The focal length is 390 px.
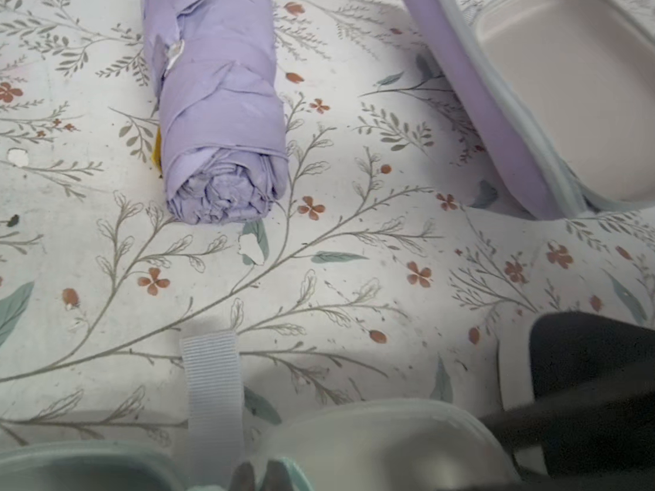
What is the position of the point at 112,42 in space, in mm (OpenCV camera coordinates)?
(-124, -110, 215)

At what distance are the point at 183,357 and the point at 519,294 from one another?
0.17 meters

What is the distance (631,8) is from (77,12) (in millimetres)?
538

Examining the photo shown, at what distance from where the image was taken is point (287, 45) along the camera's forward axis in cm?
26.0

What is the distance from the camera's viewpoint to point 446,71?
252 millimetres

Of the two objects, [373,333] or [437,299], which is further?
[437,299]

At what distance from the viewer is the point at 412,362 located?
0.573ft

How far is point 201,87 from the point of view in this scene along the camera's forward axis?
0.505 ft

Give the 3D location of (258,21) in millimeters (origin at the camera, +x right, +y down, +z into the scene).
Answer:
(-36, -105, 199)

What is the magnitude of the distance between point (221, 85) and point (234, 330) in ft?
0.31

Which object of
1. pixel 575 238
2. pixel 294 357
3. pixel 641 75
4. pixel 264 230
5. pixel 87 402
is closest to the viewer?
pixel 87 402

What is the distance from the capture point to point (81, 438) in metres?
0.12

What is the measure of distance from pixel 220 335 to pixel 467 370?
0.11 meters

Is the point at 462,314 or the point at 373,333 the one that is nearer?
the point at 373,333

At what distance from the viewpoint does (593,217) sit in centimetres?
26.2

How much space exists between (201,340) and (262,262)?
0.04 metres

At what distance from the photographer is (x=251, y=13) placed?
19.8 centimetres

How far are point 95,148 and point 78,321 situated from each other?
83 mm

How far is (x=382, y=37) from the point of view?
0.973 feet

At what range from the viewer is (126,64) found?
0.21 meters

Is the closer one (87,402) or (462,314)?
(87,402)

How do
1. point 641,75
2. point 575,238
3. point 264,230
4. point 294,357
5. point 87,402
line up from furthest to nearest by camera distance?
point 641,75
point 575,238
point 264,230
point 294,357
point 87,402

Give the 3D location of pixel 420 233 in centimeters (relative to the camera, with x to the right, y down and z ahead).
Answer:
(4.6, -0.6, 21.4)
